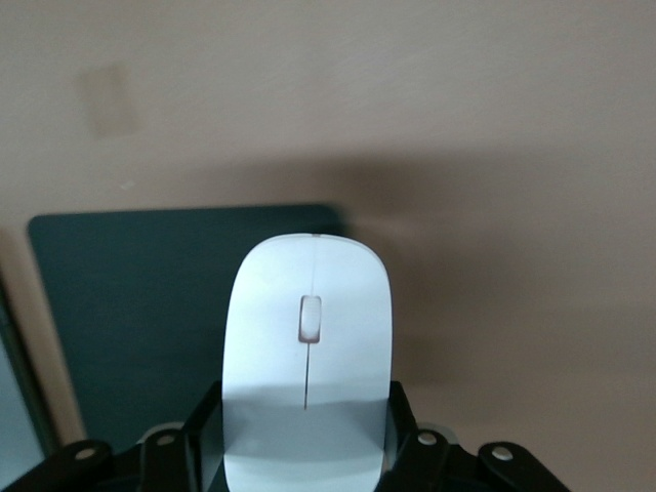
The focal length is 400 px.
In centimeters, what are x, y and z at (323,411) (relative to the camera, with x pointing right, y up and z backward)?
(-0.3, -5.6, -13.8)

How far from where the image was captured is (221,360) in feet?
0.701

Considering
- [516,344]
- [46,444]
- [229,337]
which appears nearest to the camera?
[229,337]

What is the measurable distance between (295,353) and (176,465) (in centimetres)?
5.3

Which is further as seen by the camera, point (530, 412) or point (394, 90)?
point (530, 412)

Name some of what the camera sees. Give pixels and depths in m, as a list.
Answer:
- white mouse (304, 349): 0.140 m

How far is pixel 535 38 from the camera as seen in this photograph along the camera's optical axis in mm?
158

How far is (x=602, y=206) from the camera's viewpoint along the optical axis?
17.7cm

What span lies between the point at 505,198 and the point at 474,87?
50 mm

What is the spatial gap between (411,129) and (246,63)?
7.6 centimetres

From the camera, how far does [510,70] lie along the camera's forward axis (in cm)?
16.2

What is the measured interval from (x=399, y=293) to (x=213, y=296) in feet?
0.308

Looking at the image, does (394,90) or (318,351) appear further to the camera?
(394,90)

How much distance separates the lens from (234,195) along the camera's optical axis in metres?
0.186

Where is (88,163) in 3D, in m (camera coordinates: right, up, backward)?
(-0.115, 0.041, -0.186)

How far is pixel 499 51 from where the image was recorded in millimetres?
161

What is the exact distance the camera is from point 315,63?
0.546ft

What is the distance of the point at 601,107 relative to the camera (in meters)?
0.164
